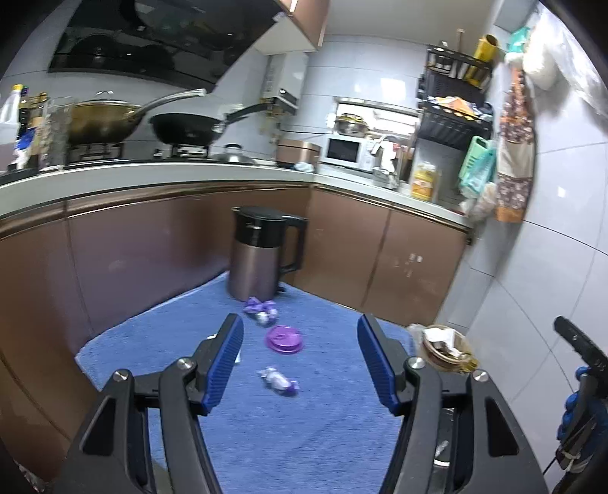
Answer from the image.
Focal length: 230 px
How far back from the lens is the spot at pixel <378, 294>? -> Roughly 1282 mm from the viewpoint.
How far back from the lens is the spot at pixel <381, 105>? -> Roughly 1474 mm from the viewpoint.
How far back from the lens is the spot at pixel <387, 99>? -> Roughly 1408 mm from the viewpoint.
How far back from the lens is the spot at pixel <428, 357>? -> Roughly 827 mm from the viewpoint.
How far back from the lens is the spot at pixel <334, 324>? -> Roughly 597 mm from the viewpoint.
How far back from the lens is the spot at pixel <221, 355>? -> Roughly 83 mm from the viewpoint.
